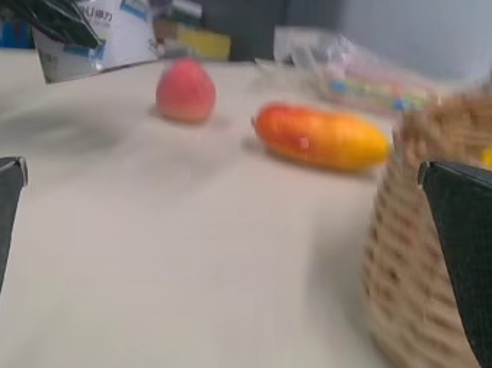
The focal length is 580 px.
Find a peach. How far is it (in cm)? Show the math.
Pixel: (185, 95)
Endpoints: (185, 58), (185, 121)
Span in the image = 121 − 58 = 63 px
Real span ≈ 5.7 cm
Depth = focal length × real span ÷ span in the image = 580 × 5.7 ÷ 63 = 52.5 cm
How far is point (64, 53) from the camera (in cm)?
39.1
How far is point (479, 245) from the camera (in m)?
0.083
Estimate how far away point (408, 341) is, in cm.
23.1
